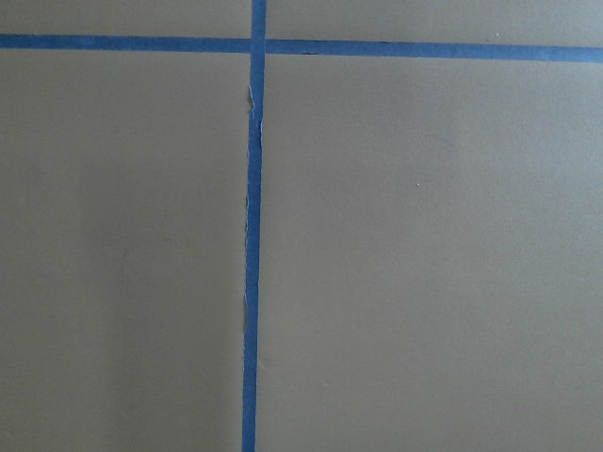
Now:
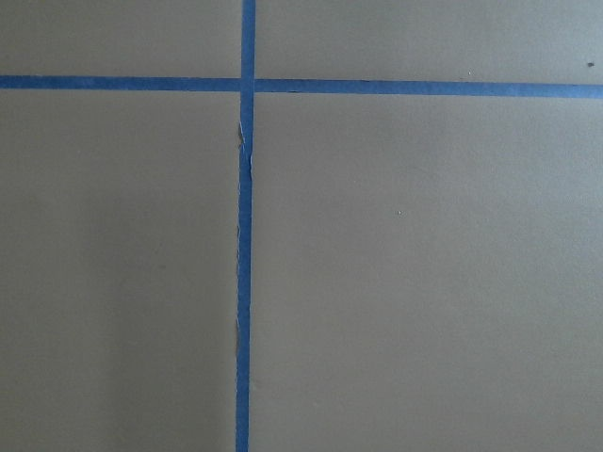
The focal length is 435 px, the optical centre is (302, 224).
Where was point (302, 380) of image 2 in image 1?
[313, 359]
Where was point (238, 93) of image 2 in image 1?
[248, 55]
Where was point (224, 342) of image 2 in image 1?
[231, 318]
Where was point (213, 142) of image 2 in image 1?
[221, 107]
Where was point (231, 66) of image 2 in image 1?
[241, 25]
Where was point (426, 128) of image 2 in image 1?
[448, 94]
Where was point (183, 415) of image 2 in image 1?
[188, 393]
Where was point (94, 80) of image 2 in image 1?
[95, 40]
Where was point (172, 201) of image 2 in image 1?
[178, 169]
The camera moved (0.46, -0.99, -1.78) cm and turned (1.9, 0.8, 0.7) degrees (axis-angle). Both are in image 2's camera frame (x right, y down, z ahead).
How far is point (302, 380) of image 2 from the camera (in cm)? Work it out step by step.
Match in image 1: (313, 359)
Lens distortion: small
With the camera's turn undone = (313, 359) rotated by (-1.9, -0.8, -0.7) degrees = (309, 375)
Parallax in x = 309 - 302 = 7 px, too small to triangulate
Estimated depth: about 33.7 cm
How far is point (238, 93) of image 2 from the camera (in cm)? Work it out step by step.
Match in image 1: (248, 55)
Lens distortion: small
With the camera's turn undone = (248, 55) rotated by (-1.9, -0.8, -0.7) degrees = (241, 72)
Parallax in y = 72 - 93 = -21 px
Pixels from centre = 72 - 224 = -152 px
Depth = (focal length * move down - pixels from centre * move ahead) / parallax = (435 * (-0.99) - (-152) * (-1.78)) / (-21) = (-430.65 - 270.56) / (-21) = -701.21 / (-21) = 33.4 cm
